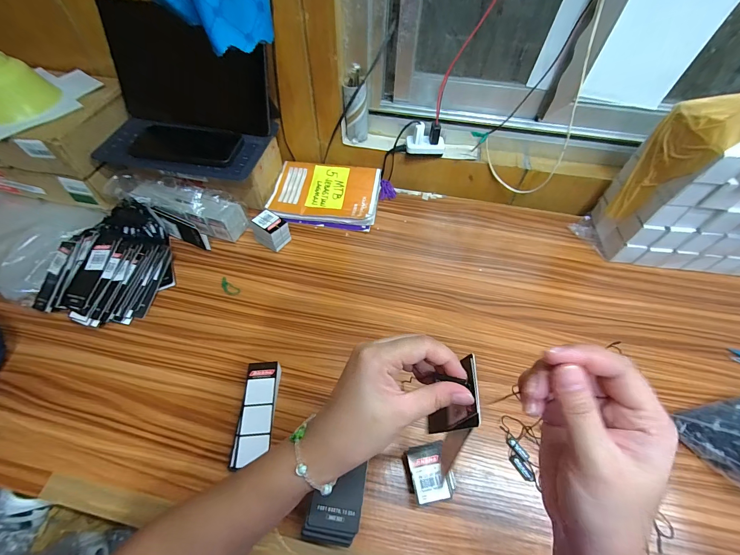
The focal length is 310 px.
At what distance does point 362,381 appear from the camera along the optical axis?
0.690 feet

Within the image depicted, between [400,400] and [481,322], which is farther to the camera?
[481,322]

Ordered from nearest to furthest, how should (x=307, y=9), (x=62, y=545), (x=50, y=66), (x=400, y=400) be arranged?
1. (x=400, y=400)
2. (x=62, y=545)
3. (x=307, y=9)
4. (x=50, y=66)

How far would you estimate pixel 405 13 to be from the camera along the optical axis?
19.80 inches

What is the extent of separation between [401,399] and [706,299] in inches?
24.27

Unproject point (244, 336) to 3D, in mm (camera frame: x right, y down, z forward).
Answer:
(-185, 88, 467)

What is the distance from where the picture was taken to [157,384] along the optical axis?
1.386 ft

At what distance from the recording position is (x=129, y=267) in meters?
0.482

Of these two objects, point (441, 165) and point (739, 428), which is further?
point (441, 165)

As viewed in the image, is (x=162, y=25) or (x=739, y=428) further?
(x=162, y=25)

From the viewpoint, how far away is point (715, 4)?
430mm

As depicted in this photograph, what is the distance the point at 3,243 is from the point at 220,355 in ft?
1.305

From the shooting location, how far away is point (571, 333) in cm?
47.9

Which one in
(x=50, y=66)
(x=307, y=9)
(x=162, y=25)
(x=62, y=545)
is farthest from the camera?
(x=50, y=66)

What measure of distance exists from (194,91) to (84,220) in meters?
0.314

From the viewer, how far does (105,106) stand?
1.809 feet

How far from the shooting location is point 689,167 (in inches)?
16.44

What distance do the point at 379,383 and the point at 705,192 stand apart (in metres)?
0.532

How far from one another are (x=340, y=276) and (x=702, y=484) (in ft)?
1.738

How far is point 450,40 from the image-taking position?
1.758 ft

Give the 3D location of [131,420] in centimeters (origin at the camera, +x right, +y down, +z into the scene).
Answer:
(-30.2, 18.1, 39.8)

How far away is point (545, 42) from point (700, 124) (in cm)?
25.1

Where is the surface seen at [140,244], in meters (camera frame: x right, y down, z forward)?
(-0.361, -0.051, 0.496)
